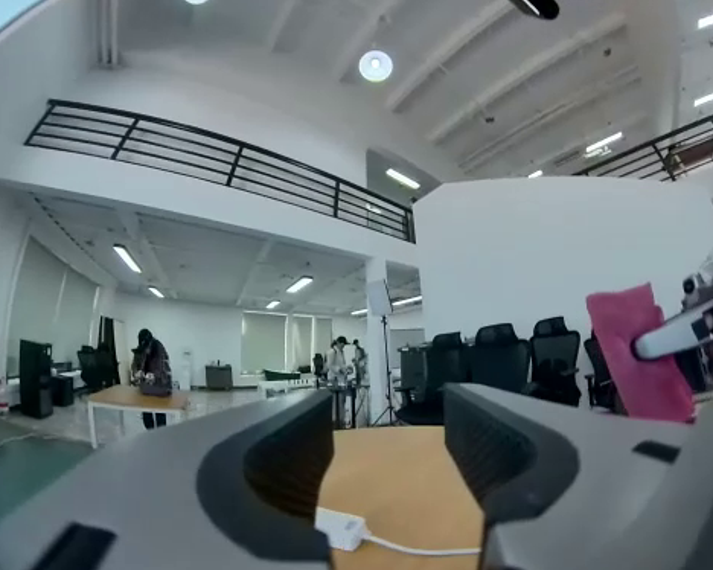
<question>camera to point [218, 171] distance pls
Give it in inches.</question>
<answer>It's 98.7 inches away.</answer>
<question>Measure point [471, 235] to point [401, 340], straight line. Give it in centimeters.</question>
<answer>I get 239.2 centimeters.</answer>
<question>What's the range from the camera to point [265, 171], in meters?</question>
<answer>Roughly 2.927 meters from the viewpoint.</answer>
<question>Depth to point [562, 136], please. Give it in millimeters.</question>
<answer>About 4098 millimeters from the camera.</answer>
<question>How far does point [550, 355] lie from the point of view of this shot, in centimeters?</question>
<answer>About 154.6 centimeters from the camera.</answer>
